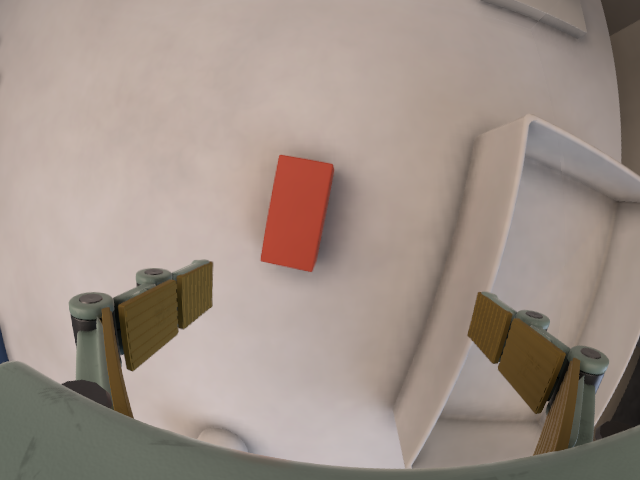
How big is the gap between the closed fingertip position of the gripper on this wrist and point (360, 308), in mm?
217

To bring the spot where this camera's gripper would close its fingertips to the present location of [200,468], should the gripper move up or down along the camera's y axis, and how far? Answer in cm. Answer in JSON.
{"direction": "up", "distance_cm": 1.7}

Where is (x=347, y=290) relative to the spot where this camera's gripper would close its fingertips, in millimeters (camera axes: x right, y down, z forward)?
(20, 26, 206)

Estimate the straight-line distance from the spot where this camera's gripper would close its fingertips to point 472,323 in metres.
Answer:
0.09

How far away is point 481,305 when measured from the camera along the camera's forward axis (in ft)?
0.58

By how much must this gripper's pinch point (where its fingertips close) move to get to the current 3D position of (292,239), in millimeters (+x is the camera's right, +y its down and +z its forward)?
(-45, -40, 141)

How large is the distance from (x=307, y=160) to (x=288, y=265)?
0.12m

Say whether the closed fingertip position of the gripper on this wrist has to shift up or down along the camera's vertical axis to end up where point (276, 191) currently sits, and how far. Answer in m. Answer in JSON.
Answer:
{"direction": "up", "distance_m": 0.092}

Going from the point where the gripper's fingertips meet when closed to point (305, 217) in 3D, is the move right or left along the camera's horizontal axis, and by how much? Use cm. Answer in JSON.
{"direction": "left", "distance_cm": 3.1}

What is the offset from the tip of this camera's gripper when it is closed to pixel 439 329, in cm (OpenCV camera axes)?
(12.7, 6.7, 14.9)

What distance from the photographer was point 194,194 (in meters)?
0.40

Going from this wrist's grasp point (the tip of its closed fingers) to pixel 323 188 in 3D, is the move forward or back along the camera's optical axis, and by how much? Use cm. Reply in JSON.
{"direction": "forward", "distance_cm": 13.2}

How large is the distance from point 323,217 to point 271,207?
0.06m

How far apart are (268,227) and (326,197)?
7.1 cm

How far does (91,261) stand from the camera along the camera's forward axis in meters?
0.43

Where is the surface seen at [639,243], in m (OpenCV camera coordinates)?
(0.467, 0.005, 0.284)

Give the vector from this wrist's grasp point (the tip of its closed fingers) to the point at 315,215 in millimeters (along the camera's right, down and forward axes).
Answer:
(-20, -66, 136)

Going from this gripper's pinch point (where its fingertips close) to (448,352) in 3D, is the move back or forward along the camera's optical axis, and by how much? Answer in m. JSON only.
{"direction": "forward", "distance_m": 0.106}

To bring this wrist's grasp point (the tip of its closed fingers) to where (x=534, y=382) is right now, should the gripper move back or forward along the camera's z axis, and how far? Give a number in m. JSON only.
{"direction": "back", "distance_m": 0.087}

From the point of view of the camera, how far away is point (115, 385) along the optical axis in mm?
61
